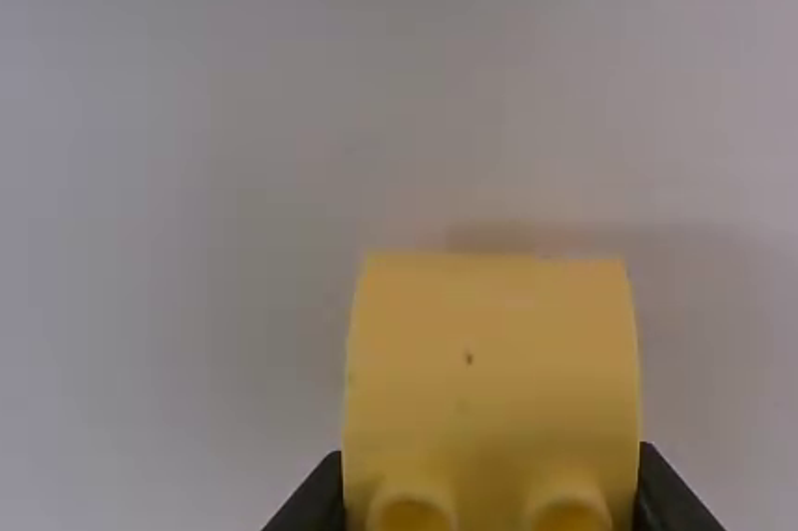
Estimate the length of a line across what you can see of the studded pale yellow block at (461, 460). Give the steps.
True size ≈ 3.2 cm
Endpoints: (343, 460), (636, 460)
Size in the image = 636 − 343 = 293 px
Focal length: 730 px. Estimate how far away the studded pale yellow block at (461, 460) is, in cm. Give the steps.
Distance from the camera = focal length × true size ÷ size in the image = 730 × 3.2 ÷ 293 = 8.0 cm
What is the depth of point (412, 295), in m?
0.086
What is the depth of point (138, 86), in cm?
9.2
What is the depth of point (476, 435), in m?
0.077
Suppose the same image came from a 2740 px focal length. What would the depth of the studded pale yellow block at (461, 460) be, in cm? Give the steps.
Distance from the camera = focal length × true size ÷ size in the image = 2740 × 3.2 ÷ 293 = 29.9 cm
